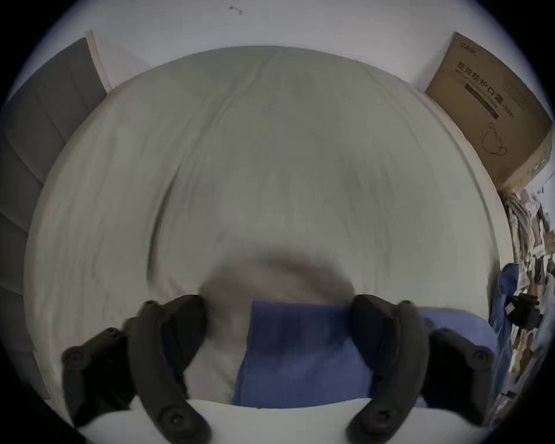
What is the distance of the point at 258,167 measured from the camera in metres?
0.122

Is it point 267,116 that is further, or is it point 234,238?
point 267,116

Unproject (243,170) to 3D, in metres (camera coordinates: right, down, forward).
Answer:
(-0.026, -0.039, 0.121)

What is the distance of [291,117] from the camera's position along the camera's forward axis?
15.3 cm

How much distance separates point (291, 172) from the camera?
4.83 inches

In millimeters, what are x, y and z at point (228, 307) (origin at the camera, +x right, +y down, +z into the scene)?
(-28, 49, 85)

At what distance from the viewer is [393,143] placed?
0.157 metres

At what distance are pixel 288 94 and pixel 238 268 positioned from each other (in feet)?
0.695

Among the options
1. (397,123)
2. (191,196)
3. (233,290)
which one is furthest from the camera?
(397,123)

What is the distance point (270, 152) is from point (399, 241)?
126 millimetres

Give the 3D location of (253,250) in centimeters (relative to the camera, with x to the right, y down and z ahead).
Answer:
(-1.4, 1.7, 9.8)

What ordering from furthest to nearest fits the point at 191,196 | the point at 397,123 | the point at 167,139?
1. the point at 397,123
2. the point at 167,139
3. the point at 191,196

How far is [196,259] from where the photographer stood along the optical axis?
0.093 m

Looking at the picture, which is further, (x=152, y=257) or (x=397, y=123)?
(x=397, y=123)

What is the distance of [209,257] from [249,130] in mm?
116

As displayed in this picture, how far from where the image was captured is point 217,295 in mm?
87

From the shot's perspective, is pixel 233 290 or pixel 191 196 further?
pixel 191 196

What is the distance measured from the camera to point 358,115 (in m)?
0.172

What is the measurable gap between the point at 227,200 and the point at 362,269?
10.1 cm

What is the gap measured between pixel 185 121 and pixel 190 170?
83mm

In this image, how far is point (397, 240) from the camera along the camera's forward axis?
107 millimetres

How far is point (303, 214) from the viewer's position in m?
0.110

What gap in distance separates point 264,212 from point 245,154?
56mm
